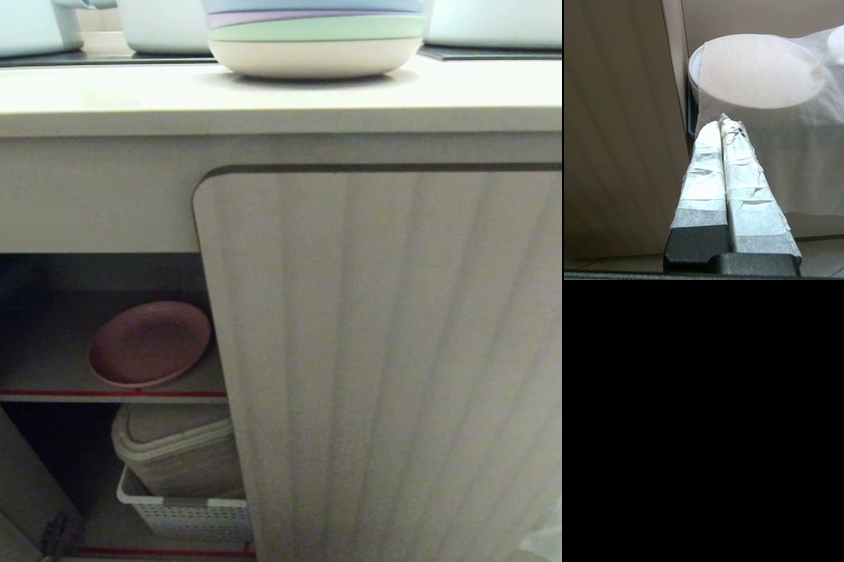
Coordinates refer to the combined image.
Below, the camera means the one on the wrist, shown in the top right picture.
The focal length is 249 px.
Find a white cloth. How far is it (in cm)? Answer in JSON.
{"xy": [838, 155], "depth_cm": 41.8}
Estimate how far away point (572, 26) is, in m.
0.247
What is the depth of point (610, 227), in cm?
55.9
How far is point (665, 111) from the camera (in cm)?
32.5
